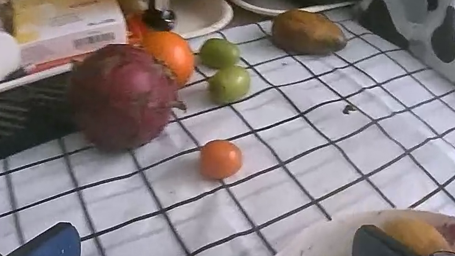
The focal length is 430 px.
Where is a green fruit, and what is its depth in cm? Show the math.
Location: (227, 84)
Edge pixels: (209, 88), (249, 80)
Apparent size = sqrt((249 - 209)^2 + (88 - 80)^2) = 41 px
Physical size ≈ 3.5 cm
Distance = focal length * physical size / apparent size = 430 * 3.5 / 41 = 36.7 cm
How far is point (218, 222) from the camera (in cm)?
26.8
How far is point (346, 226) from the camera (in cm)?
22.9
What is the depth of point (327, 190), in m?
0.290
